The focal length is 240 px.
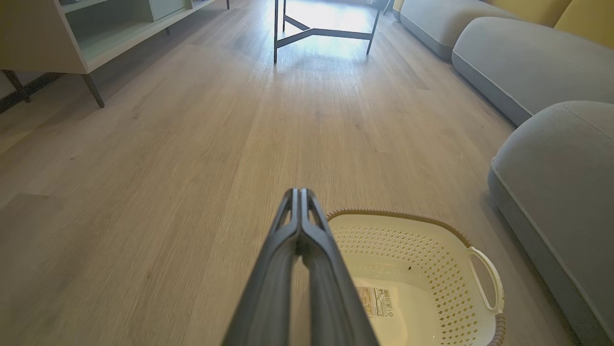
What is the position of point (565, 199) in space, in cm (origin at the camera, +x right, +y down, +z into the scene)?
(54.4, 7.1, 45.9)

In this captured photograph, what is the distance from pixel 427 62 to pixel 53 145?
2020 millimetres

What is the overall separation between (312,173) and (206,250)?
0.373 metres

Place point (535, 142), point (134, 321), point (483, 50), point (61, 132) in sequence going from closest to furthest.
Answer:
point (134, 321), point (535, 142), point (61, 132), point (483, 50)

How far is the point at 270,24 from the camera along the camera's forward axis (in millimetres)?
1929

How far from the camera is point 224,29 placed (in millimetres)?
1741

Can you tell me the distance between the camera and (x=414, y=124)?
40.16 inches

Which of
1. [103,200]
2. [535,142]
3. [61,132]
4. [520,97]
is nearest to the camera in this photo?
[535,142]

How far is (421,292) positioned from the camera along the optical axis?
1.629 ft

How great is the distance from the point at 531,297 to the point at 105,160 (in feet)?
4.017

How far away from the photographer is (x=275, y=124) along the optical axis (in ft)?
3.054

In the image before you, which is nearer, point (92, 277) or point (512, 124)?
point (92, 277)

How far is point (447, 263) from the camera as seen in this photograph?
46.5cm

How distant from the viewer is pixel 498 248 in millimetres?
603

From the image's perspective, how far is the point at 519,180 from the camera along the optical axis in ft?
1.859

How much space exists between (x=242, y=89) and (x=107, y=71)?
702 mm

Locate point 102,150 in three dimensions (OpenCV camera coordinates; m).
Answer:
(-0.667, -0.049, 0.759)

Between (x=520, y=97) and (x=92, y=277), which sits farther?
(x=520, y=97)

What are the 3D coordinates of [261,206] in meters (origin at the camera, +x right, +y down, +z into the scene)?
(-0.120, 0.114, 0.648)

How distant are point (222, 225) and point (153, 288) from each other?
0.618ft

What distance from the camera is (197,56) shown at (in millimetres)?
1353

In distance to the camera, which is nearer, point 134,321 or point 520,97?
point 134,321

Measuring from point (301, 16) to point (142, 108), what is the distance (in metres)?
1.892
